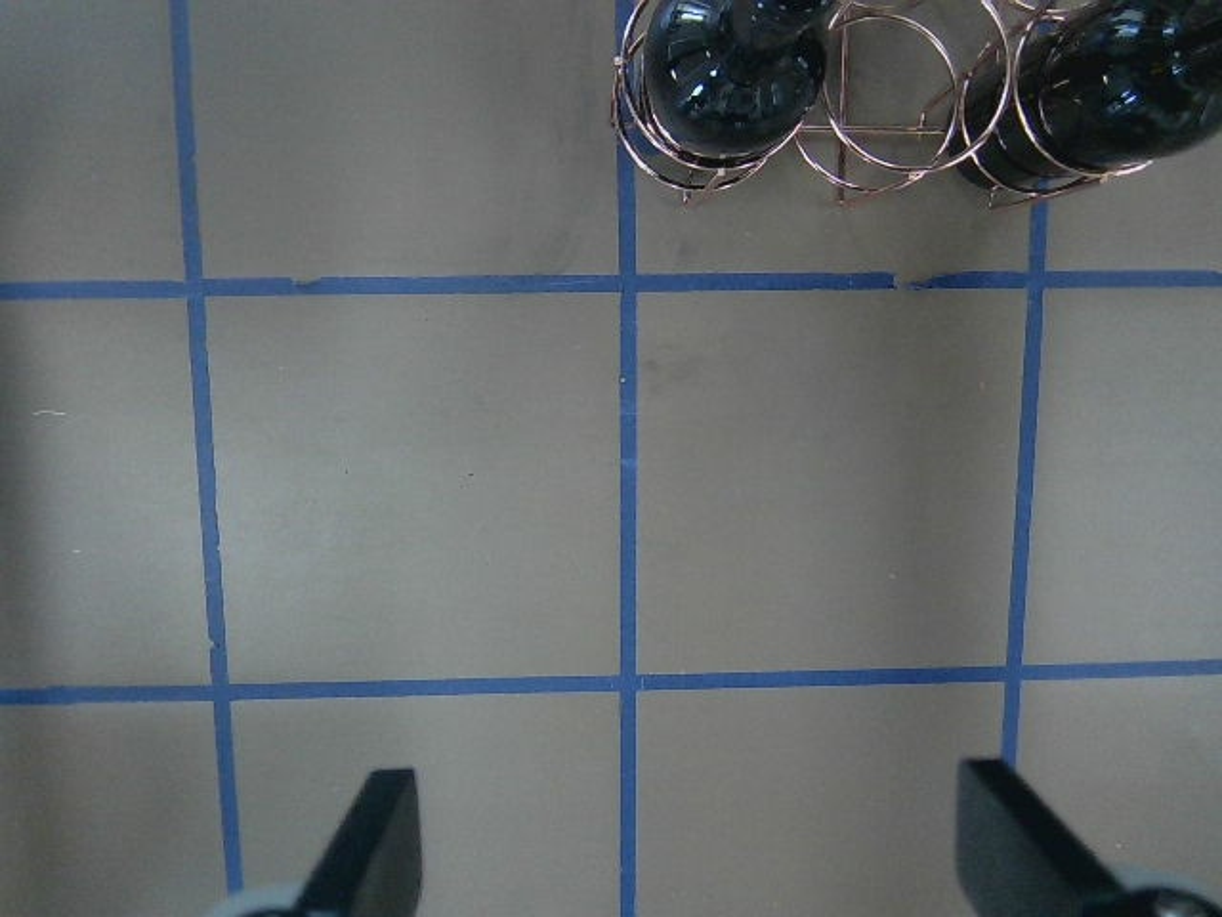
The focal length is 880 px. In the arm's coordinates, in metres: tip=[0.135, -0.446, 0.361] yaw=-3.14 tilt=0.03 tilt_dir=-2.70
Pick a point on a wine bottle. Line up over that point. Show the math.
Wine bottle: pixel (732, 65)
Going straight down, the gripper lands at: (621, 506)
Error right in the image ≈ 0.036 m
Error up in the image ≈ 0.185 m
Image right, in the arm's axes = (cos(yaw), sin(yaw)) = (cos(-3.14), sin(-3.14)) = (-1.000, -0.002)
Image up, in the arm's axes = (-sin(yaw), cos(yaw)) = (0.002, -1.000)
Move = error right × image right + error up × image up = 0.036 × (-1.000, -0.002) + 0.185 × (0.002, -1.000) = (-0.036, -0.185) m
Target = tip + move = (0.135, -0.446) + (-0.036, -0.185) = (0.099, -0.631) m
Distance to move = √((-0.036)² + (-0.185)²) = 0.188 m
Lined up already (within 0.02 m)? 0.188 ≥ 0.02, so no
